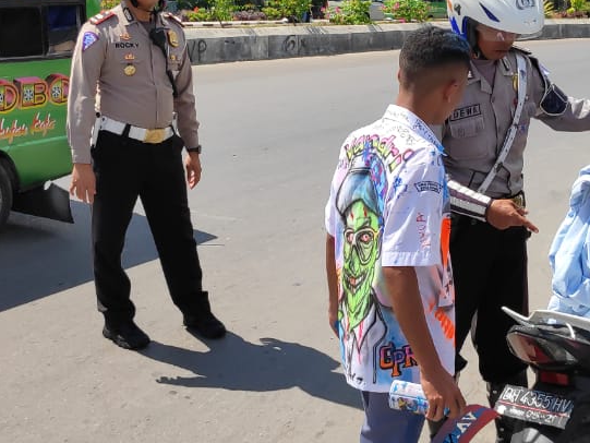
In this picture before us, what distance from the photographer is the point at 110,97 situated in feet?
14.2

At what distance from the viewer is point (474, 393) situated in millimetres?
4049

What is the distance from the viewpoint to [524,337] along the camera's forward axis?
2.62 m

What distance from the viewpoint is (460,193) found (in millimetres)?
2718

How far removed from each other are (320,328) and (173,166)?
1.19 metres

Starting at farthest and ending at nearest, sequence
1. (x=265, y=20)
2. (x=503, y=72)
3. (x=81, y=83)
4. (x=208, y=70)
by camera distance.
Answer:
(x=265, y=20) > (x=208, y=70) > (x=81, y=83) > (x=503, y=72)

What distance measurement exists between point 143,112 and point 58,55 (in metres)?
2.33

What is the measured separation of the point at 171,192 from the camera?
4.51 meters

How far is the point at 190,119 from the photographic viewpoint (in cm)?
468

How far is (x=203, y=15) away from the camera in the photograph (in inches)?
892

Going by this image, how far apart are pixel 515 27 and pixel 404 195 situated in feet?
3.44

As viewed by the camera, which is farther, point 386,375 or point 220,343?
point 220,343

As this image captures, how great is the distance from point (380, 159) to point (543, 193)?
5675 millimetres

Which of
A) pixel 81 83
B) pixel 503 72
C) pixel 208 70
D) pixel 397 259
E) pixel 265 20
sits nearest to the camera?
pixel 397 259

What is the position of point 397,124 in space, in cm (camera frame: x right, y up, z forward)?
(26, 24, 214)

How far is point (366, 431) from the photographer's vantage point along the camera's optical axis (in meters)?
2.31

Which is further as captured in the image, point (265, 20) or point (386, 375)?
point (265, 20)

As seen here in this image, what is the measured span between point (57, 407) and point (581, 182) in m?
2.47

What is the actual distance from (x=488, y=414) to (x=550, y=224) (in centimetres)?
443

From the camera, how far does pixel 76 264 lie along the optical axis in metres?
5.75

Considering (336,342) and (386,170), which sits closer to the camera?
(386,170)

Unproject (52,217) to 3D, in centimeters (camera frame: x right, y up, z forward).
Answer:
(-177, 4, 653)

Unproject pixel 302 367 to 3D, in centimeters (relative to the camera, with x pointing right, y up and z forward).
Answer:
(4, -72, 431)
